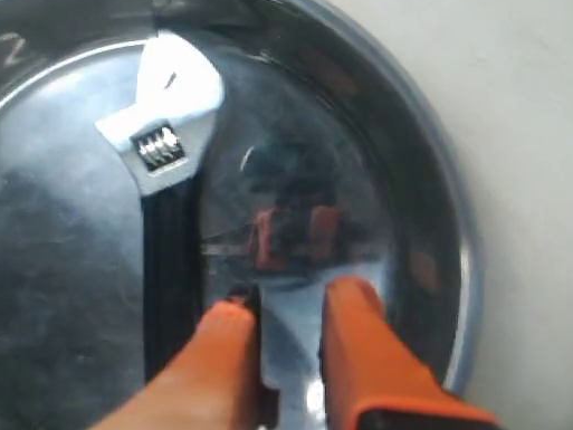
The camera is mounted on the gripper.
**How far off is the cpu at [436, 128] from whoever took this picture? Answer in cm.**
No cpu in view, so I can't say.

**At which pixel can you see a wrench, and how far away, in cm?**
[164, 154], 20.7 cm

